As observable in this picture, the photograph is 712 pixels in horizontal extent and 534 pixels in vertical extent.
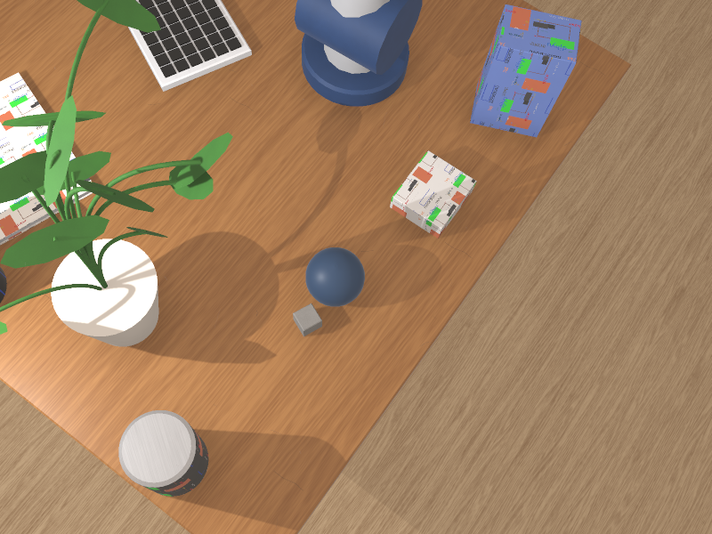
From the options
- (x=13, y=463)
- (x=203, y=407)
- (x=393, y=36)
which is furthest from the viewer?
(x=13, y=463)

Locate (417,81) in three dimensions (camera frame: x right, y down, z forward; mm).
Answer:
(84, -253, 1041)

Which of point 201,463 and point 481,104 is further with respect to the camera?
point 481,104

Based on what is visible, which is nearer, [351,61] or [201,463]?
[201,463]

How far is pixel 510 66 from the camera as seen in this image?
89.7 cm

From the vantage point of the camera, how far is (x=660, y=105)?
6.455 ft

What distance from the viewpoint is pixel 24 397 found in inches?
33.71

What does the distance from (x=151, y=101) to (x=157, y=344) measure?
33.2 cm

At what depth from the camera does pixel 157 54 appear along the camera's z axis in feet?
3.328

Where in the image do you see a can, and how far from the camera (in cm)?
[163, 453], 73.6 cm

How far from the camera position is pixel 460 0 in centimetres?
109.6

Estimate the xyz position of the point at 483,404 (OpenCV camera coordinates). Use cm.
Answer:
(27.7, 29.9, 165.6)

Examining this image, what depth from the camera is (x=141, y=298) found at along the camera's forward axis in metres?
0.803

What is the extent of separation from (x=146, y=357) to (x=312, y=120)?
1.225 ft

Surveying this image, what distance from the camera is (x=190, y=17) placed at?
1.037 meters

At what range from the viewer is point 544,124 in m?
1.028

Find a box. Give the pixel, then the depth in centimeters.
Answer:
(525,69), 89.7 centimeters

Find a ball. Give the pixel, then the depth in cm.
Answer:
(335, 277), 85.8 cm

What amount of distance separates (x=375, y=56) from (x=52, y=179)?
453 mm

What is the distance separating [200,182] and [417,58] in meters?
0.560
